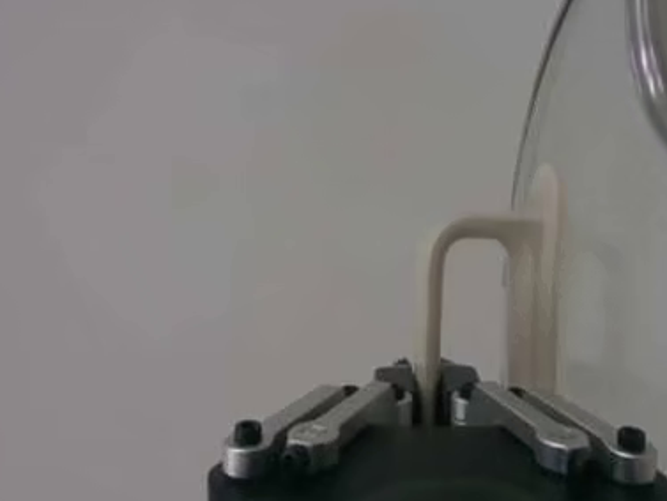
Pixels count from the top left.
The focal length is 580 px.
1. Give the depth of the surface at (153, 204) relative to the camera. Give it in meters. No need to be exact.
0.59 m or so.
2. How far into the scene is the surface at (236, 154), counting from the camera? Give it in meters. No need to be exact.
The depth is 0.57 m.
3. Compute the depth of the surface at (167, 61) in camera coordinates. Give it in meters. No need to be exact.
Looks like 0.57 m.
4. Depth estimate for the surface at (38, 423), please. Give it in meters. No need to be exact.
That's 0.63 m.
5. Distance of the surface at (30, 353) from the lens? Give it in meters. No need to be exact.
Its depth is about 0.62 m.
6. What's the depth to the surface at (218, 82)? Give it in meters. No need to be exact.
Roughly 0.56 m from the viewpoint.
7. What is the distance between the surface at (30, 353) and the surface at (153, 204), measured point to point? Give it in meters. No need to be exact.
Best guess: 0.20 m.
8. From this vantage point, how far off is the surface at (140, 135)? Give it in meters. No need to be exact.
0.58 m or so.
